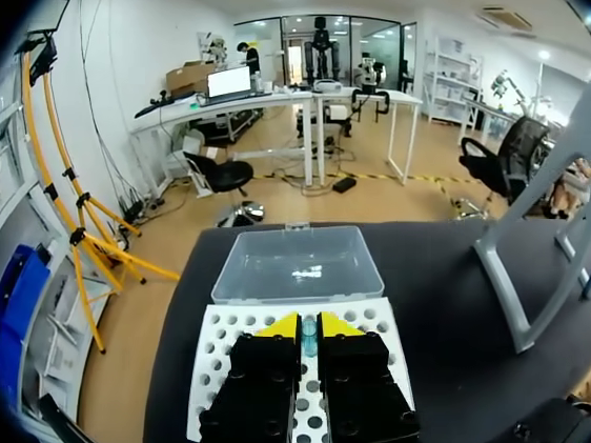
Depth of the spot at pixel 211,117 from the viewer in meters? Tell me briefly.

Somewhere near 2.44 metres.

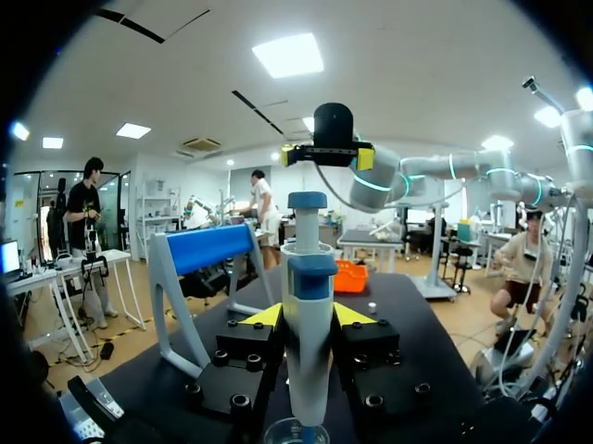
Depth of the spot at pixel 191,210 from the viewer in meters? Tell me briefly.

Somewhere near 2.66 metres.

